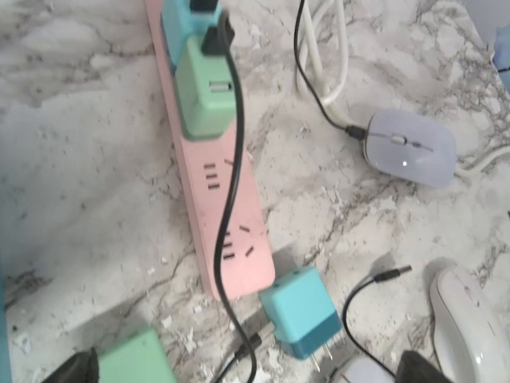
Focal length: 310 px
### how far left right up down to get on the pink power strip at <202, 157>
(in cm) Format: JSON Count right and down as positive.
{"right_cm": -2.5, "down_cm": -1.5}

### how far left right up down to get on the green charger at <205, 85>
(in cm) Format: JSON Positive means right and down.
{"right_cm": -1.9, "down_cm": -6.1}

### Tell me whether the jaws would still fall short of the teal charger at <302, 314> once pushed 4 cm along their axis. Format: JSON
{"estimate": true}

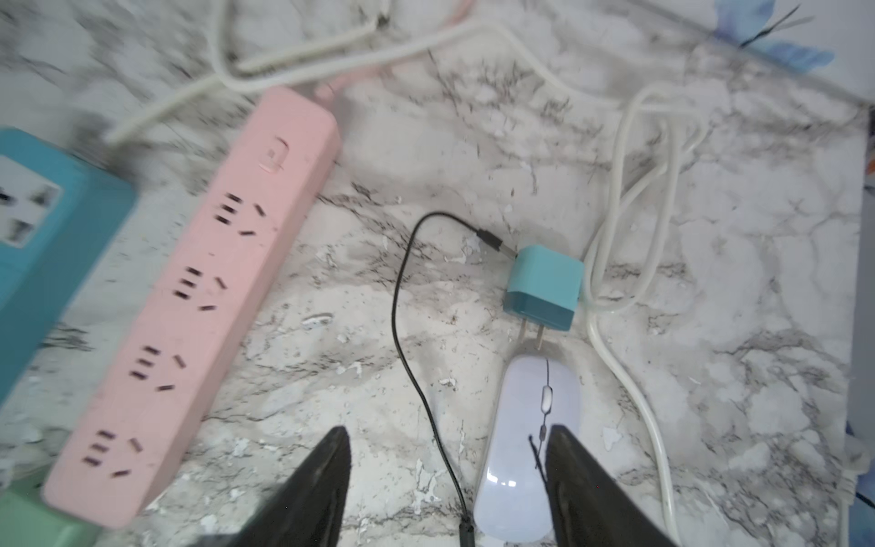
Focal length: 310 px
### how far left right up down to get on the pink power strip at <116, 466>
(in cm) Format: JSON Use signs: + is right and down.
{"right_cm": -16.1, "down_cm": 6.0}

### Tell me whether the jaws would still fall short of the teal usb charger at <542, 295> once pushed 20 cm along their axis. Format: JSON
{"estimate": false}

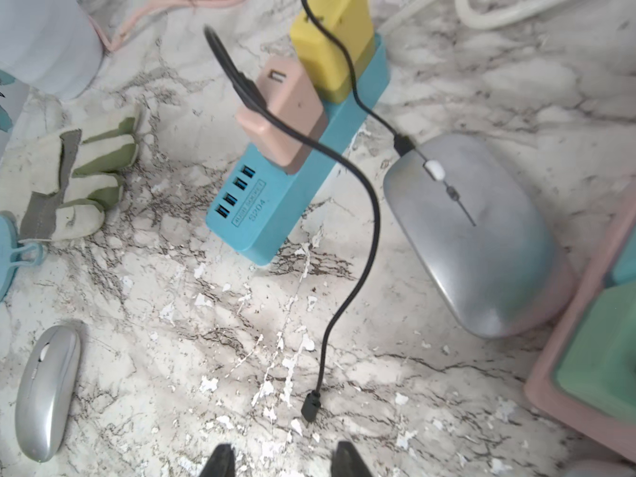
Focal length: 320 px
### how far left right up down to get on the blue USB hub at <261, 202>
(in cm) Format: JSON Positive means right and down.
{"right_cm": -1.1, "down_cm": -3.8}

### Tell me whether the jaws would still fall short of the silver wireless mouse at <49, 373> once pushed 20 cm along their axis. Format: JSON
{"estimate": false}

